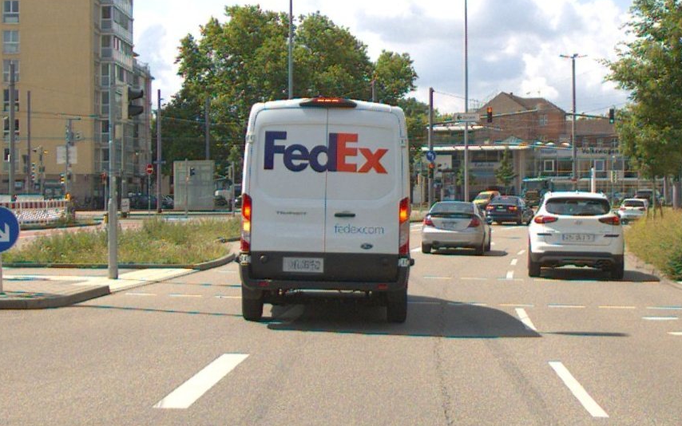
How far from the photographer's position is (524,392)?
33.2ft

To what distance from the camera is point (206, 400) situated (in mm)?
9562

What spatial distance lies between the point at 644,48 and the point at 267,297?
16.9 meters

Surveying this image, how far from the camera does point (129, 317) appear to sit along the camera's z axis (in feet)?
52.0

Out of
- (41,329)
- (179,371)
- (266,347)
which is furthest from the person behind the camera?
(41,329)

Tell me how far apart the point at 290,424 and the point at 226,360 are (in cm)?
313

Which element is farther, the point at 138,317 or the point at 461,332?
the point at 138,317

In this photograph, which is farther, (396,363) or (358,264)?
(358,264)

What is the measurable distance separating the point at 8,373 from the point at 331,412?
3168 millimetres

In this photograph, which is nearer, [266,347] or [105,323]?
[266,347]

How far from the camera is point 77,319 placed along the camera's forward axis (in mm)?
15421

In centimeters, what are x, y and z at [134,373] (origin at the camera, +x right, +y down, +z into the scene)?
(-173, 129, 1093)

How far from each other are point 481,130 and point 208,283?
2081 inches

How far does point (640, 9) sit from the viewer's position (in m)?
30.3

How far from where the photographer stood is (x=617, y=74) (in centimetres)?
2939

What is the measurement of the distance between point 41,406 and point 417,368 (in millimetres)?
3545

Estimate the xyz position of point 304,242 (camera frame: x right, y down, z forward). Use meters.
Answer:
(-0.40, 0.32, 14.30)

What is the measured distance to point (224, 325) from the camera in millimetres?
14965

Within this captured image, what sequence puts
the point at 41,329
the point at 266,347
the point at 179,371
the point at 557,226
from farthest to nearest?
the point at 557,226, the point at 41,329, the point at 266,347, the point at 179,371

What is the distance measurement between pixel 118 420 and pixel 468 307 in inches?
389

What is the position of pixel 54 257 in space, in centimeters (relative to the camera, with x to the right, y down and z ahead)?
(-573, 85, 2604)

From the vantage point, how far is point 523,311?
17358 mm

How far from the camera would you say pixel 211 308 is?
17324mm
